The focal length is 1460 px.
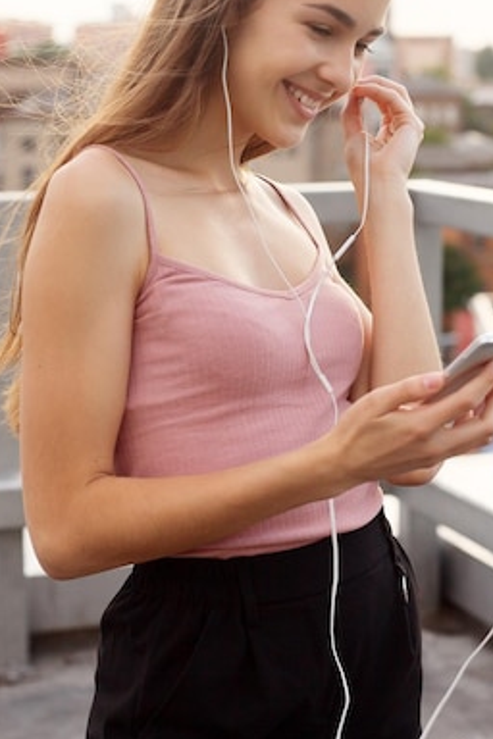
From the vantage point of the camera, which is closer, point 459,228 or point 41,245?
point 41,245

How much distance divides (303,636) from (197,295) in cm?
30

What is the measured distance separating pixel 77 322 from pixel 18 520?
1552mm

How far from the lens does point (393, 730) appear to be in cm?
132

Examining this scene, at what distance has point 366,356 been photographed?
1.41 m

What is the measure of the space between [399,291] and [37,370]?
1.33 ft

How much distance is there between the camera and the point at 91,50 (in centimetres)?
142

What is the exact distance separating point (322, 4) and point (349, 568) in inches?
19.2

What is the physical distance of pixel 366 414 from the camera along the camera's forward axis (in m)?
1.08

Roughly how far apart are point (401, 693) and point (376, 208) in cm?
48

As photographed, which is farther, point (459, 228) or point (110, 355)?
point (459, 228)

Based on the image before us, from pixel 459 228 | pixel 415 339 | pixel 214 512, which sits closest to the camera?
pixel 214 512

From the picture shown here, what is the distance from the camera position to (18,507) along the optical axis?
2.66 meters

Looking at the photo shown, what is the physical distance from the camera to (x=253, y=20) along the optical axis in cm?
124

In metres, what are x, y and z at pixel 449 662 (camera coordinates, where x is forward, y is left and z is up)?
(2.80, -0.39, -0.56)

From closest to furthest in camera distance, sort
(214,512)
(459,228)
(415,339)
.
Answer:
(214,512)
(415,339)
(459,228)

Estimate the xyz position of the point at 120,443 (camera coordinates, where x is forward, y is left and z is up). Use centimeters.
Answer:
(125, 11, -6)

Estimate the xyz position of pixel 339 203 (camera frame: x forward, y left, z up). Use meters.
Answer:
(2.73, -0.18, 0.31)

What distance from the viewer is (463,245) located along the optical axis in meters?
70.2

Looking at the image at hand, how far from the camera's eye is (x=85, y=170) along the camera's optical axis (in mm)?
1195

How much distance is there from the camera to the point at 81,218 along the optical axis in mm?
1168

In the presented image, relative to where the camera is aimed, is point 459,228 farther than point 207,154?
Yes

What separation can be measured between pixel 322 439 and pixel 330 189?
1655 mm
